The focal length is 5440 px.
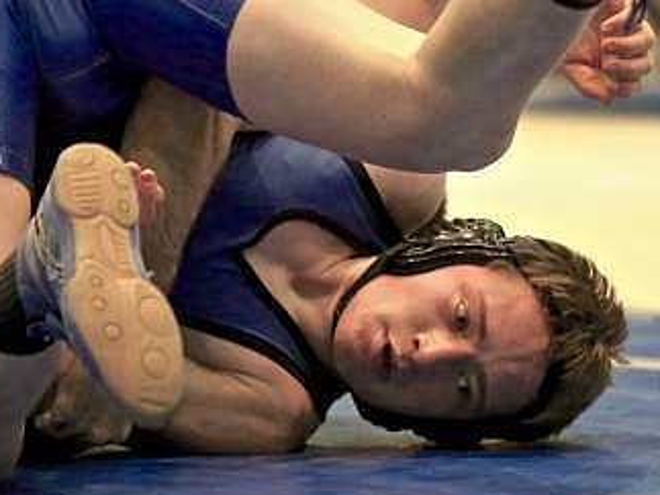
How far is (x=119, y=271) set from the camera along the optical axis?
4.88m

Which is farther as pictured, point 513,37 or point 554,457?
point 554,457

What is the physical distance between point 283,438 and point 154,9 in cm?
58

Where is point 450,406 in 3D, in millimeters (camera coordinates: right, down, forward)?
(133, 175, 6021)

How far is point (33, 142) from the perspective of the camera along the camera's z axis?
19.5 ft

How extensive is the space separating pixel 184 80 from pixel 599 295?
61cm

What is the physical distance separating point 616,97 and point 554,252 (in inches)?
7.8

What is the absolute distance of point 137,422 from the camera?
4.82m

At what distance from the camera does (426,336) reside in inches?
235

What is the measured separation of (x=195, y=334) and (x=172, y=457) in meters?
0.14

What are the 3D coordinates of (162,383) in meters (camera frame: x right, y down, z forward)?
(-0.15, 0.12, 4.75)

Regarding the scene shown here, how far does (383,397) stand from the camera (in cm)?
603

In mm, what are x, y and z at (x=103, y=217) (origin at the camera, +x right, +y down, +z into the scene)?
(-206, -27, 4942)

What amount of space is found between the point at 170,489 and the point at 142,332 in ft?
3.06

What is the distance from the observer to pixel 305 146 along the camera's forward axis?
21.0 ft

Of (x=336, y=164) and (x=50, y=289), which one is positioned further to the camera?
(x=336, y=164)

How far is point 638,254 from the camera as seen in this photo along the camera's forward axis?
965 centimetres

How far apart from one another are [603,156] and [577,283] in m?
6.67

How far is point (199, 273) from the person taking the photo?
6198 mm

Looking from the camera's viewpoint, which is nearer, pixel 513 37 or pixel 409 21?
pixel 513 37

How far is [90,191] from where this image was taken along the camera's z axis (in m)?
4.96
